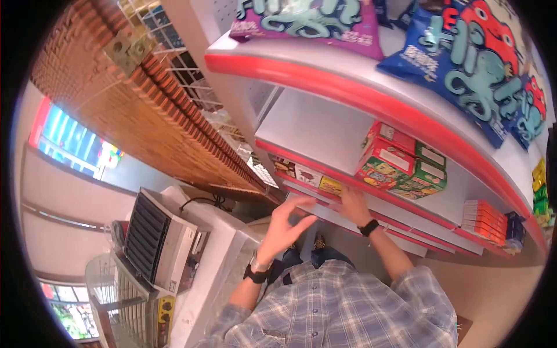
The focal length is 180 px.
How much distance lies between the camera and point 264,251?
34.9 centimetres

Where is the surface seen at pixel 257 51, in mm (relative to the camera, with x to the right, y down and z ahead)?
(-40, -151, 191)

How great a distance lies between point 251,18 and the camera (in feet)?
0.48

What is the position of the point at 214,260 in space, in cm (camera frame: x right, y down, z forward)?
(-30.8, 38.1, 62.3)

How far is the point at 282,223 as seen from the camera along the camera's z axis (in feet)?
1.13

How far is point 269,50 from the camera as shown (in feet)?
0.62

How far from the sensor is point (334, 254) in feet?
2.35

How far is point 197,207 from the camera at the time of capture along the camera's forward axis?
681mm

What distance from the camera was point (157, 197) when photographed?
2.332 feet

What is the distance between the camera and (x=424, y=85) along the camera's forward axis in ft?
0.48

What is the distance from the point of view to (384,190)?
39.9 centimetres

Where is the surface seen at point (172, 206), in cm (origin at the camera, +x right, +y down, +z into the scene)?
(-50.4, 16.2, 64.4)
